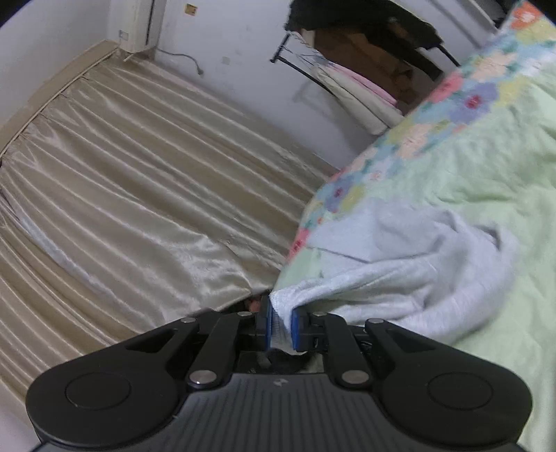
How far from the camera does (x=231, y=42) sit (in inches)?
46.87

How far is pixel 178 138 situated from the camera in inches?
52.63

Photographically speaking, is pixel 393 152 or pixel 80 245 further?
pixel 80 245

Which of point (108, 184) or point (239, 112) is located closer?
point (108, 184)

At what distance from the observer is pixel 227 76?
1.42 m

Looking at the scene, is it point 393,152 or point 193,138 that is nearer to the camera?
point 393,152

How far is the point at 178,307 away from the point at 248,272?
1.085 ft

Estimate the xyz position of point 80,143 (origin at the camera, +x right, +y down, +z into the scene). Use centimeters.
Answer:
(-113.5, -56.3, 105.4)

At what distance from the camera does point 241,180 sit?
56.54 inches

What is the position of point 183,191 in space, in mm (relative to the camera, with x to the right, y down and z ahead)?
(-497, -262, 1242)

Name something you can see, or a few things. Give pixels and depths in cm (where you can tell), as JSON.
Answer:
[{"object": "air conditioner", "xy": [137, 21]}, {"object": "bed", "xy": [486, 166], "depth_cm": 28.8}, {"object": "clothes rack", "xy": [365, 62], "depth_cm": 78.4}]

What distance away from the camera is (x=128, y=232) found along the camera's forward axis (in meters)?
1.02

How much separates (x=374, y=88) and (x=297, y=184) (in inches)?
31.75

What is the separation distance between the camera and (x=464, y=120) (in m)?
0.41

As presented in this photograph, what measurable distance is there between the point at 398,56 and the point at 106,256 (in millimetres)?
1445

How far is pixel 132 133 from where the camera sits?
1224 millimetres

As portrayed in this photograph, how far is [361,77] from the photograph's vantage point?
2.772ft

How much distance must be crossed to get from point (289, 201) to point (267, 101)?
691 millimetres
